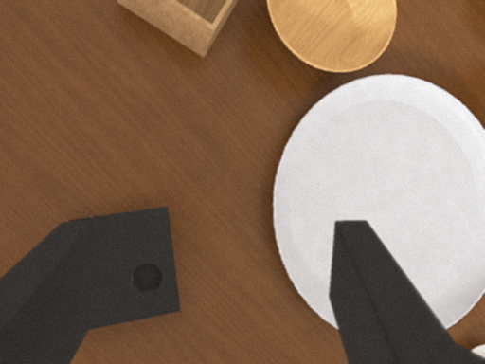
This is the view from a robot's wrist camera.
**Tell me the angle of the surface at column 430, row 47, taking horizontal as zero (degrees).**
About 0°

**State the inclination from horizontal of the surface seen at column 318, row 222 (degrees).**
About 0°

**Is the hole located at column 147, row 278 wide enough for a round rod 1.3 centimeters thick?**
Yes

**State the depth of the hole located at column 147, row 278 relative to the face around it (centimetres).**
About 0.5 centimeters

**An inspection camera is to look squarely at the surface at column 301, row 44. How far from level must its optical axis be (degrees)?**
About 89°

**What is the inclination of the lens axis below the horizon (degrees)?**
About 76°

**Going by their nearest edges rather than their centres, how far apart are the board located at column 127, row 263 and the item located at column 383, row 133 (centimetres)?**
About 7.3 centimeters

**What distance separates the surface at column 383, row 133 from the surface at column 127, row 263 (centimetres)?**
About 22.3 centimeters

